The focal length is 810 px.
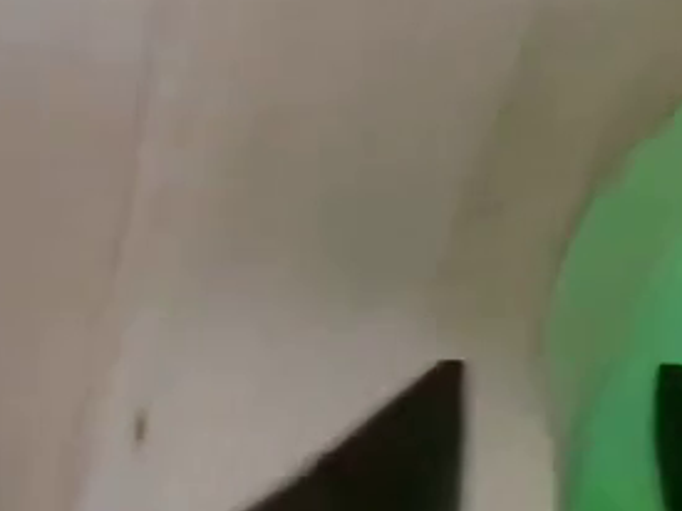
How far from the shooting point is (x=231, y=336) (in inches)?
4.96

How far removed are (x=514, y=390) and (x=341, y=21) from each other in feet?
0.216

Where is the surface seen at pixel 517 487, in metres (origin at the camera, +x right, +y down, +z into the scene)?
(0.031, 0.041, 0.140)

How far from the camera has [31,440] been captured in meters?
0.130

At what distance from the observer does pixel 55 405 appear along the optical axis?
0.420 feet

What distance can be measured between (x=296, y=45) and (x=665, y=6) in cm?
5.5

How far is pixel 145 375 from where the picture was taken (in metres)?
0.127

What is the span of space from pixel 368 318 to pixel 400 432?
0.047m

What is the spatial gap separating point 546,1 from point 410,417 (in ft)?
0.211

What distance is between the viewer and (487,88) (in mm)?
116

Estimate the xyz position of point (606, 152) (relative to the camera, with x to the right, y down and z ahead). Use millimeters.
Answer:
(41, -16, 120)

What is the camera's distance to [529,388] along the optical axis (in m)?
0.133

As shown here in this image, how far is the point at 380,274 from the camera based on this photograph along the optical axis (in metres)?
0.124

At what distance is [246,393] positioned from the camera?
0.425ft

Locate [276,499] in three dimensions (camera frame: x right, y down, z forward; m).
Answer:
(-0.005, 0.020, 0.069)

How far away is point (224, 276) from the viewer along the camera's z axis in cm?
12.3

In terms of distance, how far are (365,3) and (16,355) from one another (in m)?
0.071

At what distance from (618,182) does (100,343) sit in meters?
0.082
